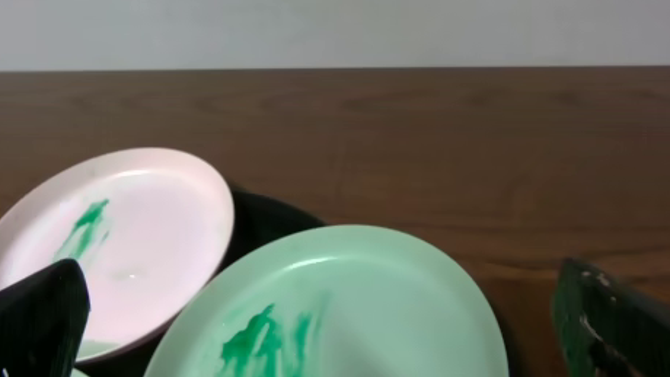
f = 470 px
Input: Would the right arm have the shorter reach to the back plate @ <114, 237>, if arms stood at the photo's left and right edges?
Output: No
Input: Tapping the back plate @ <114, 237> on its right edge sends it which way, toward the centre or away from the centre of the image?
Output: Away from the centre
